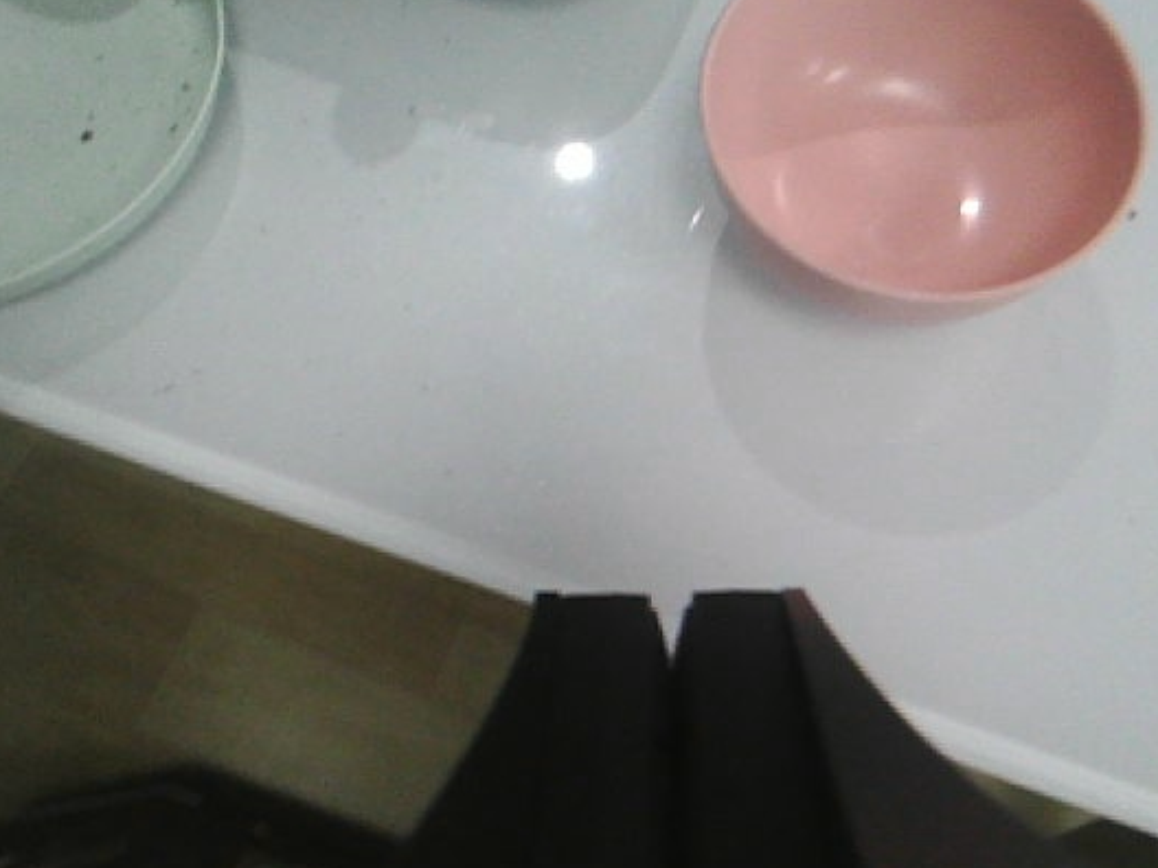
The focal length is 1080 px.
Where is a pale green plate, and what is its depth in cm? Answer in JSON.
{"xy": [91, 7], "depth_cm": 39.6}
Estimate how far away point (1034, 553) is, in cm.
33.6
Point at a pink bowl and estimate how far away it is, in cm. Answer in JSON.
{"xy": [924, 112], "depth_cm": 38.2}
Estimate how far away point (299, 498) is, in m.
0.337
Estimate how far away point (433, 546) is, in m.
0.332
